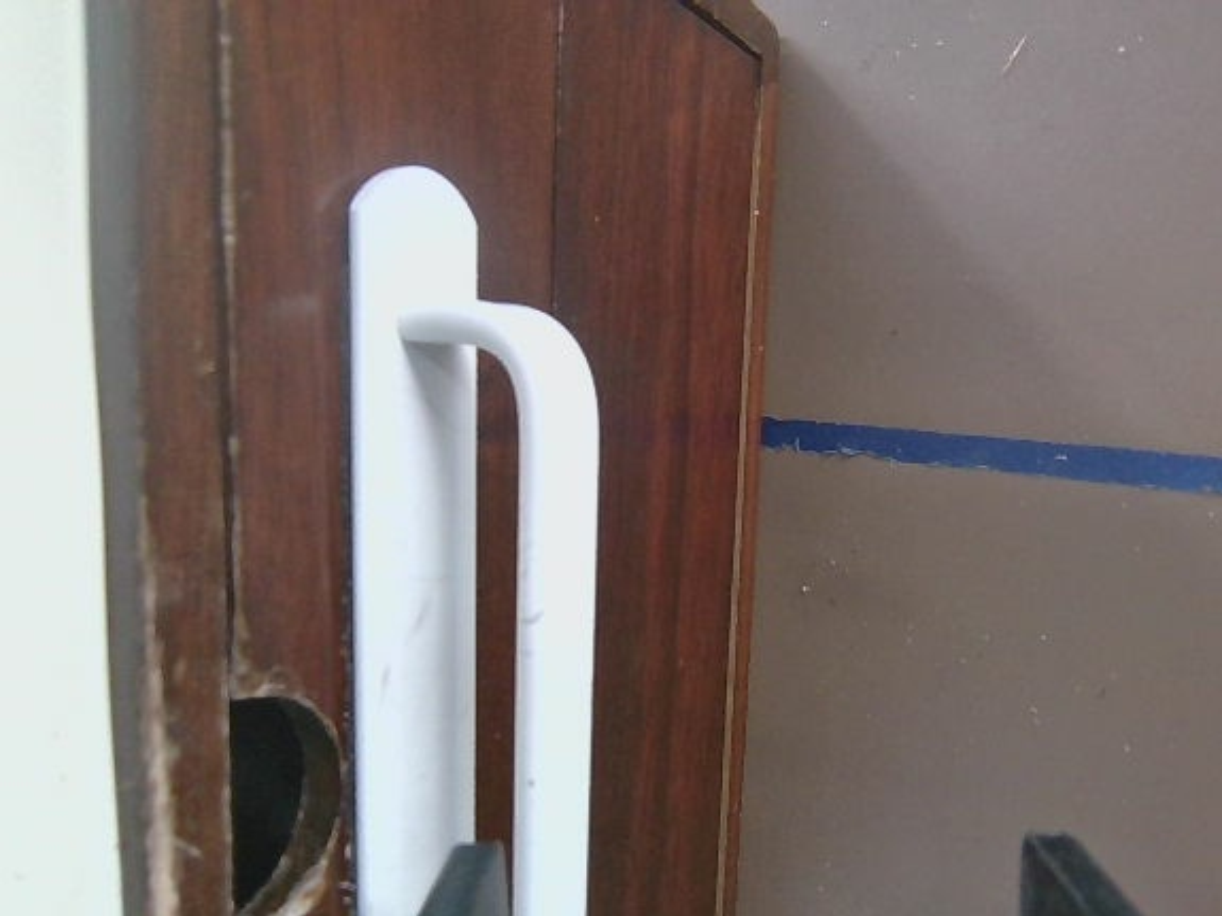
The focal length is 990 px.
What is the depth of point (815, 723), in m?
0.315
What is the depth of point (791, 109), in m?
0.299
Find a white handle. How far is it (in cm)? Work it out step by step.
Position in the image: (417, 317)
Edge pixels: (356, 595), (594, 592)
Apparent size = √((594 - 356)² + (595 - 592)²) = 238 px
Physical size ≈ 3.9 cm
Depth = focal length × physical size / apparent size = 990 × 3.9 / 238 = 16.2 cm
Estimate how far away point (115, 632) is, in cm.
13.3
